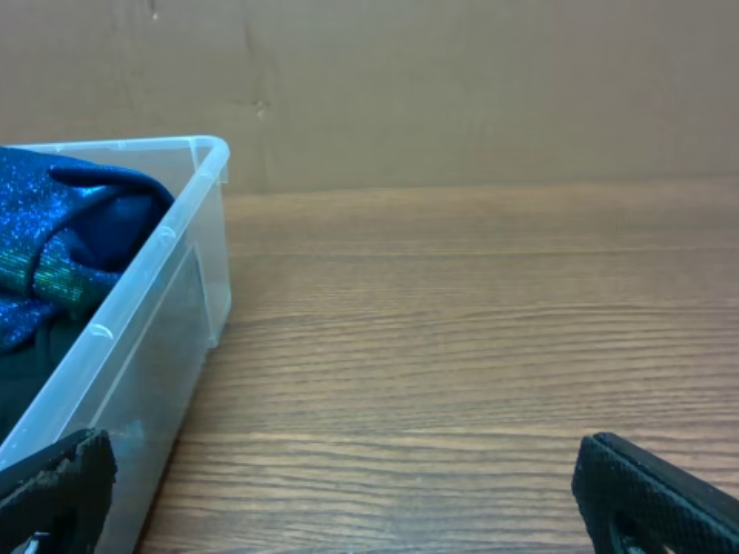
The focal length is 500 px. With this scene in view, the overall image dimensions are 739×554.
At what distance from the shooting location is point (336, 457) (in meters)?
0.294

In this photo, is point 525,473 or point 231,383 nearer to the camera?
point 525,473

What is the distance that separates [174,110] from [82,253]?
393 millimetres

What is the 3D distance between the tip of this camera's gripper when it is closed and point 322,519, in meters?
0.192

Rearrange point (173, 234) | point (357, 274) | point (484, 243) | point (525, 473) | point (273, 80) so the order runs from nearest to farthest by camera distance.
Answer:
point (173, 234) → point (525, 473) → point (357, 274) → point (484, 243) → point (273, 80)

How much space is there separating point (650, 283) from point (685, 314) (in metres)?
0.043

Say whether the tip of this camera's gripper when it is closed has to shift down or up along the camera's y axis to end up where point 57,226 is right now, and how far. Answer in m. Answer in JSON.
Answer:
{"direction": "up", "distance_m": 0.058}

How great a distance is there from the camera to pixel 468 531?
25.6 cm

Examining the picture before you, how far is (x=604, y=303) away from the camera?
41.3cm

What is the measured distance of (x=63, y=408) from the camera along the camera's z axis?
15.5 cm

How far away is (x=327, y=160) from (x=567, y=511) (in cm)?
46.1

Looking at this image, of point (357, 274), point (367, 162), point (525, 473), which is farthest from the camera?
point (367, 162)

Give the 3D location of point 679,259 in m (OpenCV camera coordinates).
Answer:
(0.281, -0.016, 0.466)

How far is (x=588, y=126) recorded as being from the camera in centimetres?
59.7

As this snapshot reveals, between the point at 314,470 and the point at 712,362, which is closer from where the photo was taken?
the point at 314,470

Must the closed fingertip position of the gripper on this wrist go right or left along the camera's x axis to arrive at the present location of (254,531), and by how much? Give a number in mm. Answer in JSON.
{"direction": "left", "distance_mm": 55}

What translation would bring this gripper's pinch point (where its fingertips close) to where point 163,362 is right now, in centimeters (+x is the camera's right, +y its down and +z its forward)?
(-10.9, 1.3, 17.7)

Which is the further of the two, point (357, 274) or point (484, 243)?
point (484, 243)

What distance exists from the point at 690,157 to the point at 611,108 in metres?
0.123

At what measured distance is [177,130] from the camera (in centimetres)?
58.4

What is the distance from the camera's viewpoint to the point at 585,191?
0.595 m

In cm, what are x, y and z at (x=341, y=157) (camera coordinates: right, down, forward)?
(-3.5, -14.5, 60.7)

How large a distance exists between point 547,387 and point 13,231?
0.322m

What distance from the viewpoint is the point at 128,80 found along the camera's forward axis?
0.554 metres

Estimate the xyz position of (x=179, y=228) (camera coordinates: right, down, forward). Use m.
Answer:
(-0.102, -0.026, 0.262)

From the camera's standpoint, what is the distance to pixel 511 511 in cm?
26.4

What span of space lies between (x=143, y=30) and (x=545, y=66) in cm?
44.5
